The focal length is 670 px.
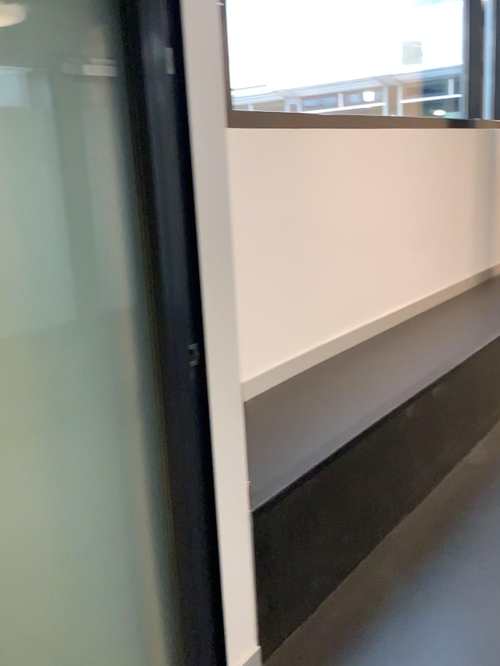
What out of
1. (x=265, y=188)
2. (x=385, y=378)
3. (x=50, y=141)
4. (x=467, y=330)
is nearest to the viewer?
(x=50, y=141)

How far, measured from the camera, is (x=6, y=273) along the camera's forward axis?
1.18 m

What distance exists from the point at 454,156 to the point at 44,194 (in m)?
3.57

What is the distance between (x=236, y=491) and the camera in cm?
185

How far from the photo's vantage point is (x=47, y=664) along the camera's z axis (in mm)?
1363

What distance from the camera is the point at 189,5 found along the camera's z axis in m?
1.46

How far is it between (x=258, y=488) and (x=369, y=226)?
1878 millimetres

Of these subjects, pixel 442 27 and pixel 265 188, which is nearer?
pixel 265 188

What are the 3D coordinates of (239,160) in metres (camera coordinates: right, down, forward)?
(-0.04, -0.65, 2.51)

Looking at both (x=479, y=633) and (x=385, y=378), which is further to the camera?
(x=385, y=378)

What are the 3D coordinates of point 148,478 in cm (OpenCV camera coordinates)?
(-22, 32, 148)

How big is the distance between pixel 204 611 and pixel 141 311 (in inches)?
27.8

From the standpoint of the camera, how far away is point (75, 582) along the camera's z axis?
140 cm

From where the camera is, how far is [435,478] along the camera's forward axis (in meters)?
2.99

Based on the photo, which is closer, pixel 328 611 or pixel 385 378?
pixel 328 611

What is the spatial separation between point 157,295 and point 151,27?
19.9 inches

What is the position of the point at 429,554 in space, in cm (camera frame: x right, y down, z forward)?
(64, 79, 244)

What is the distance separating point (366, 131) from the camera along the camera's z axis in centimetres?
330

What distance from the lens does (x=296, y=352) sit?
301 cm

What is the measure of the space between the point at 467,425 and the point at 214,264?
2101 millimetres

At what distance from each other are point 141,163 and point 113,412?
1.71 feet

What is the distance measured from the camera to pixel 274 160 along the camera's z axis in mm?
2710

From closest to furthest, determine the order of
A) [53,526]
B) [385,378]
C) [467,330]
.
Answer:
1. [53,526]
2. [385,378]
3. [467,330]
